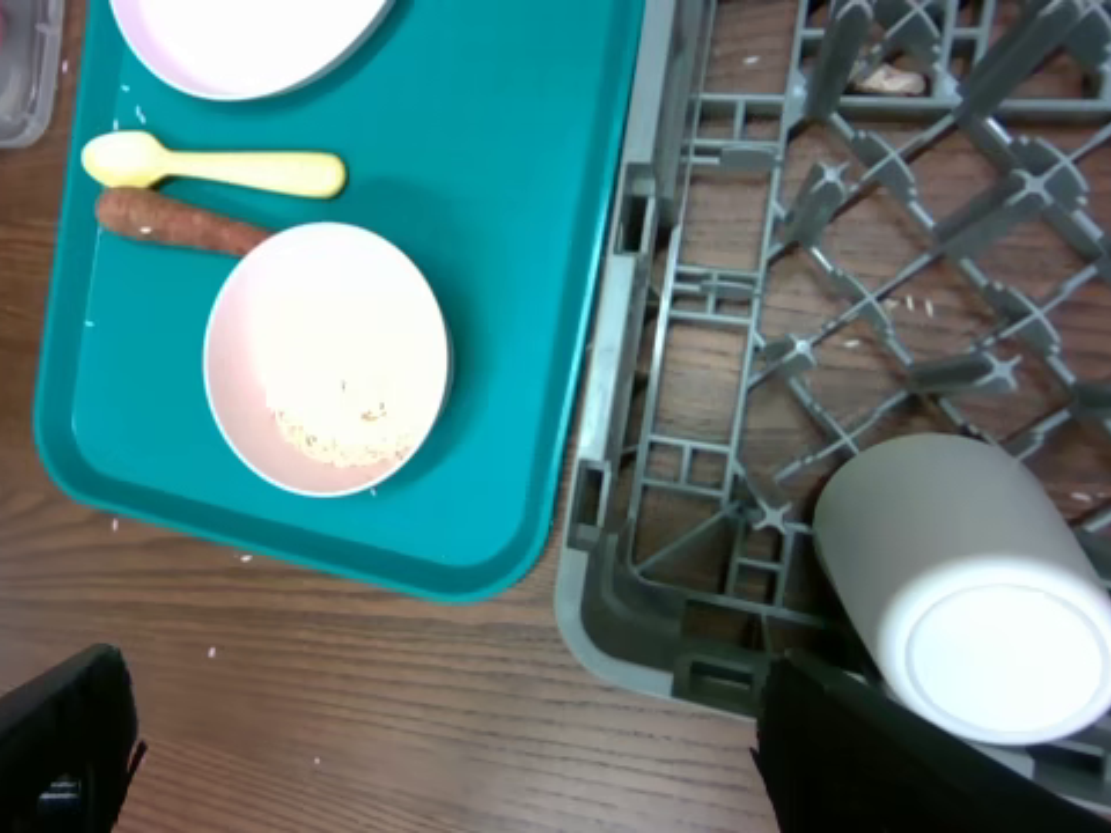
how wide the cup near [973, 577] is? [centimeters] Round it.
7 cm
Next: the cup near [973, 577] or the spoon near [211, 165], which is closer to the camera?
the cup
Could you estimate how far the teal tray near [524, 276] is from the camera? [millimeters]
347 mm
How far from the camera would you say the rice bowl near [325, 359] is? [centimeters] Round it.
36 cm
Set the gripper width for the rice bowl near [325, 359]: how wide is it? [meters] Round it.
0.11 m
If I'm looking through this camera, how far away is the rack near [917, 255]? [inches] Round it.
12 in
